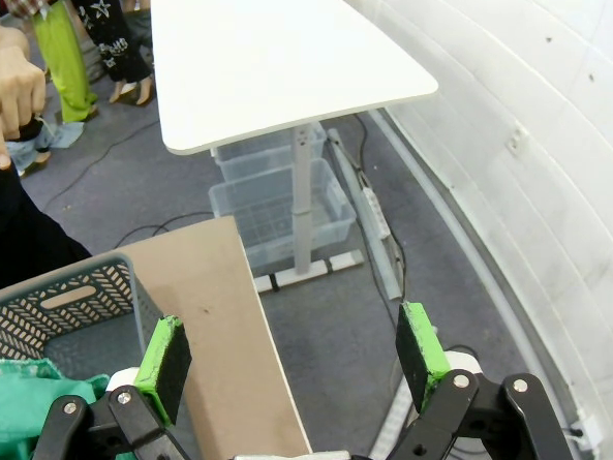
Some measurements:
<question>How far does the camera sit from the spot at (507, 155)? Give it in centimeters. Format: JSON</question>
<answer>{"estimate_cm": 120.2}</answer>
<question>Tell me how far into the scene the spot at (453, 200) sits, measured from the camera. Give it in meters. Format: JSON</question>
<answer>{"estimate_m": 1.633}</answer>
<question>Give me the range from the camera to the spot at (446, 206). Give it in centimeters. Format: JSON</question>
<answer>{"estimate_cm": 165.5}</answer>
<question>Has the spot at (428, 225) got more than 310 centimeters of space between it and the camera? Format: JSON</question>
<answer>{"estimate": false}</answer>
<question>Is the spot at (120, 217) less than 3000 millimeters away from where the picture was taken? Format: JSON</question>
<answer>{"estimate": true}</answer>
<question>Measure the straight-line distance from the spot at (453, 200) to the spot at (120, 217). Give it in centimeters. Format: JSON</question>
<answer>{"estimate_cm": 157.8}</answer>
